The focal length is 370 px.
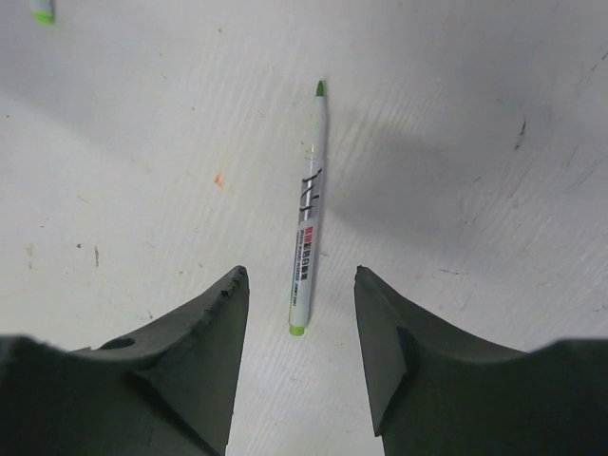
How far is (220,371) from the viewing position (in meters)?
0.099

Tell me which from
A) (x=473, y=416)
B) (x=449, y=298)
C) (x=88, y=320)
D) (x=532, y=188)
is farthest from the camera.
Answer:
(x=88, y=320)

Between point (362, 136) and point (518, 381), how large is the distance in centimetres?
14.7

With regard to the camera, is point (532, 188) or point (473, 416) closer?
point (473, 416)

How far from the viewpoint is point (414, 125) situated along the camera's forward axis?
0.167 metres

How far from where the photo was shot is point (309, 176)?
0.190 m

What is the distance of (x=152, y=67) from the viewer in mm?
202

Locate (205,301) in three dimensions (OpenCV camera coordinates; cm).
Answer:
(-2.8, 2.0, 10.3)

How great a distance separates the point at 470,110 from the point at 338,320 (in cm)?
12.5

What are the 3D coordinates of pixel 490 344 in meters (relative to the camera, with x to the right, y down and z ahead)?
(0.038, 0.023, 0.075)

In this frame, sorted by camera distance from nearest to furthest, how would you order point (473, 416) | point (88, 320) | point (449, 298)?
1. point (473, 416)
2. point (449, 298)
3. point (88, 320)

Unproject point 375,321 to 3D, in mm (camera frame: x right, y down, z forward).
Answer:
(20, 26, 106)

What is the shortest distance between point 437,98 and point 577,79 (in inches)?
2.03

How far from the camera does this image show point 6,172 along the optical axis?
26.4 centimetres

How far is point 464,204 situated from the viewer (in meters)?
0.169

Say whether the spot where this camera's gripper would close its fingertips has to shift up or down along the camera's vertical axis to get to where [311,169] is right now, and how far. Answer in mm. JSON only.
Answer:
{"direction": "up", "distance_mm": 49}

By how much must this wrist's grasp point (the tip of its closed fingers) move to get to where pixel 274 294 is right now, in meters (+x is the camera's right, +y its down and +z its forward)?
(-0.017, 0.019, 0.067)

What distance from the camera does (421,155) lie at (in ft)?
0.555

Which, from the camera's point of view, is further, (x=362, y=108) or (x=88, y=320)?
(x=88, y=320)

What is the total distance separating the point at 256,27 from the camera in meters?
0.178

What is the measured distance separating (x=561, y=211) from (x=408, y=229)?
0.065 meters

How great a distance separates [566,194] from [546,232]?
0.058 ft

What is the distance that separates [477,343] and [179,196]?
0.617ft

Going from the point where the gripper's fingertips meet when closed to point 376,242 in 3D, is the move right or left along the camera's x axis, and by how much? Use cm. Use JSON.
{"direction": "right", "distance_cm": 3.7}

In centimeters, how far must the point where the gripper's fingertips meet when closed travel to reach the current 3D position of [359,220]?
5.3

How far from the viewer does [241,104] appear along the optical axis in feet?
0.627

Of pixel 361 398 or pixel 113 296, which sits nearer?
pixel 361 398
